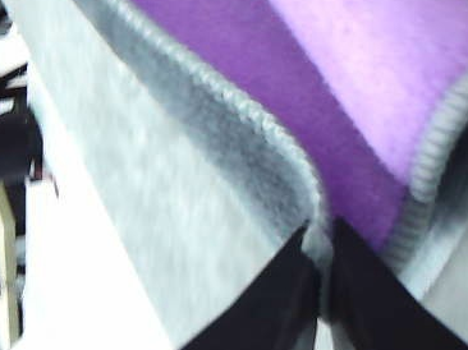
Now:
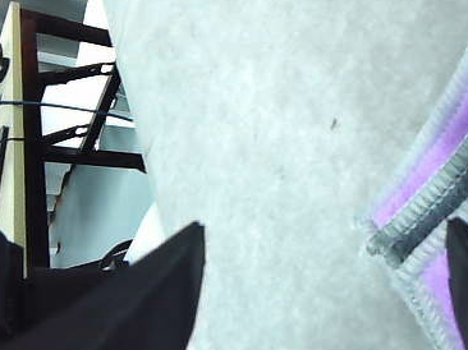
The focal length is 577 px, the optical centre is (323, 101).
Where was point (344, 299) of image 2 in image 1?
[99, 35]
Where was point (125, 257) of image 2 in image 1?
[28, 103]
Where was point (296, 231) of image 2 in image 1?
[77, 13]
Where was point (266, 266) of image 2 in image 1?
[73, 45]
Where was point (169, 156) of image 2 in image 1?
[24, 13]
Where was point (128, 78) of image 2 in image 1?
out of view
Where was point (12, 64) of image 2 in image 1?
out of view
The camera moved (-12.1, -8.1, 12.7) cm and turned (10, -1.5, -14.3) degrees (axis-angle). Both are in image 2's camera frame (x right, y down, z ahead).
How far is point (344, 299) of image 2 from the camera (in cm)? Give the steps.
Match in image 1: (99, 35)
Lens distortion: small
With the camera's turn undone = (99, 35) rotated by (-10, 1.5, 14.3) degrees = (129, 85)
Disparity in x = 129 - 344 = -215 px
Pixels from centre = 129 - 323 = -194 px
Depth = (focal length × move right - pixels from centre × move ahead) / disparity = (577 × (-12.1) - (-194) × 12.7) / (-215) = (-6981.7 - (-2463.8)) / (-215) = -4517.9 / (-215) = 21.0 cm
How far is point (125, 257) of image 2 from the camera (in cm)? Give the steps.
Match in image 1: (28, 103)
Lens distortion: small
With the camera's turn undone = (28, 103) rotated by (-10, 1.5, 14.3) degrees = (41, 132)
Disparity in y = 132 - 257 = -125 px
Pixels from centre = 132 - 101 = 31 px
Depth = (focal length × move down - pixels from centre × move ahead) / disparity = (577 × (-8.1) - 31 × 12.7) / (-125) = (-4673.7 - 393.7) / (-125) = -5067.4 / (-125) = 40.5 cm
